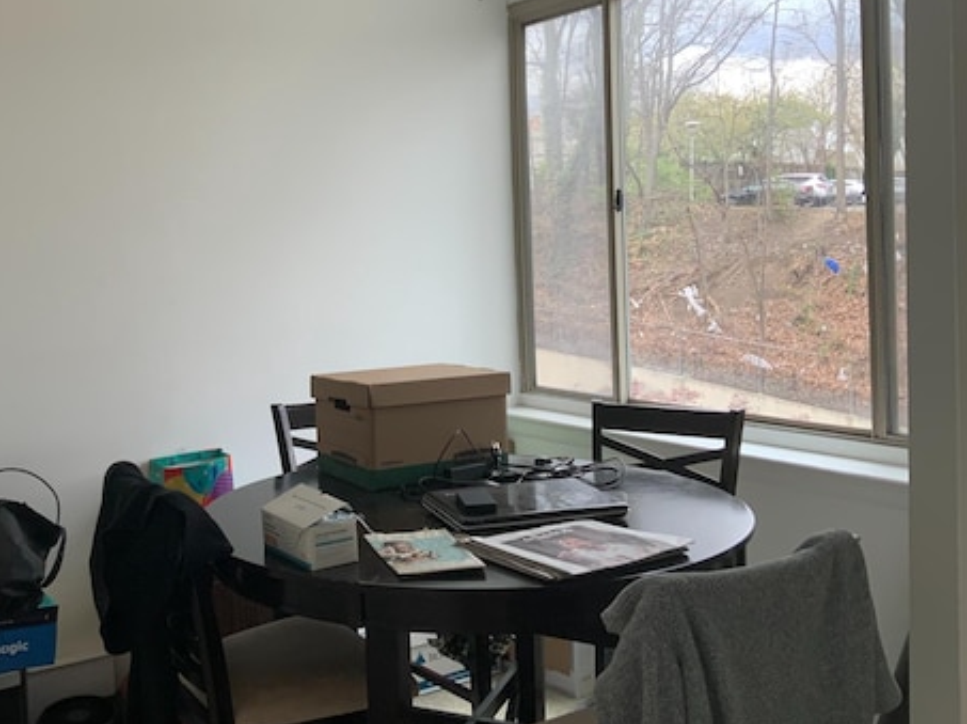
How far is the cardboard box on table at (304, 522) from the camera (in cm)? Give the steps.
Opposite edges: (262, 526), (359, 526)
Real size ≈ 18.6 cm
Size in the image = 359 - 262 = 97 px
Focal length ≈ 1020 px
Distance = focal length · real size / size in the image = 1020 · 18.6 / 97 = 195.6 cm
